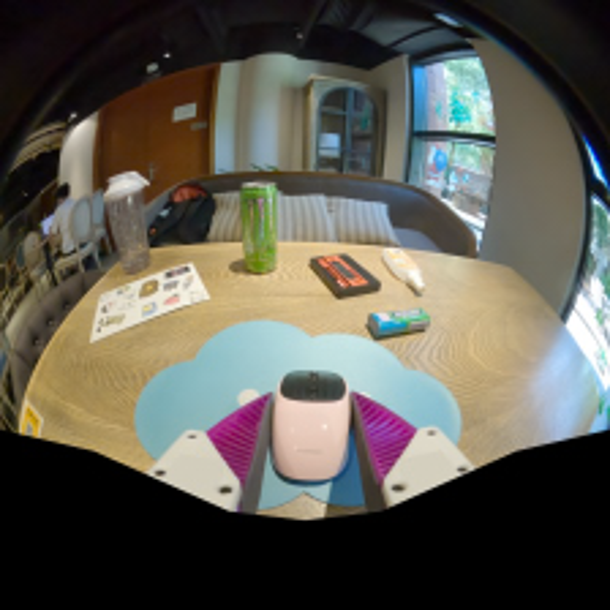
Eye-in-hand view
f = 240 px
Which side of the photo is the backpack seen at (181, 213) on, left or right?
=> left
Suppose a robot must pull the backpack seen at (181, 213), not push it, so it lines up with the image centre. Which side of the backpack seen at (181, 213) should the gripper hold, right or left?
=> right
